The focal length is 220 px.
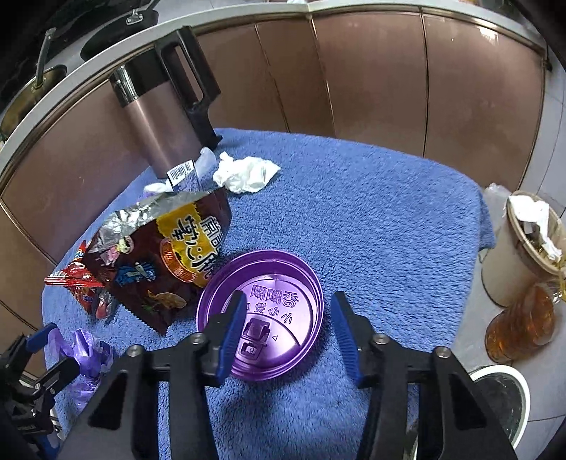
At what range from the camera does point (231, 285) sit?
0.150 m

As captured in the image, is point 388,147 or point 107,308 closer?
point 107,308

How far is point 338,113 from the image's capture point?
0.845m

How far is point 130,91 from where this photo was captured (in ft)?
0.708

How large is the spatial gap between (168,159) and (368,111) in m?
0.796

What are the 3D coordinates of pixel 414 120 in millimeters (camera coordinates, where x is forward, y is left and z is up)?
(638, -484, 458)

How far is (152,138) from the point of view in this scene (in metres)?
0.288

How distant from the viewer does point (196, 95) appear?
0.282m

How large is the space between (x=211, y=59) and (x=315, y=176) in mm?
524

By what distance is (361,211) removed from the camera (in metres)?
0.179

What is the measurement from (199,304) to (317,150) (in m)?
0.228

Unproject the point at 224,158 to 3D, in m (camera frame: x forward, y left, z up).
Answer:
(0.238, 0.074, 0.097)

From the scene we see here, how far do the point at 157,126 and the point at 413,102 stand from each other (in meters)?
0.808

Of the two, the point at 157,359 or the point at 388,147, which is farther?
the point at 388,147

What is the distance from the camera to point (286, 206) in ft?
0.678

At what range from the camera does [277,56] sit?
548 mm

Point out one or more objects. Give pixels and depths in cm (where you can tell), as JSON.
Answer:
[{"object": "brown snack bag", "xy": [166, 255], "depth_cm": 12.2}, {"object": "metal bowl", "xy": [502, 400]}, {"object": "white tissue", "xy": [244, 173], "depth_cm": 22.9}, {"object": "purple cup lid", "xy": [261, 311], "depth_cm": 13.8}, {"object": "full beige trash bin", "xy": [523, 247]}, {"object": "amber bottle", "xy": [520, 322]}]

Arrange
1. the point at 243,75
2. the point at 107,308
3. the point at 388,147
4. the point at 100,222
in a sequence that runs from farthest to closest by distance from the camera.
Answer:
the point at 388,147 → the point at 243,75 → the point at 100,222 → the point at 107,308
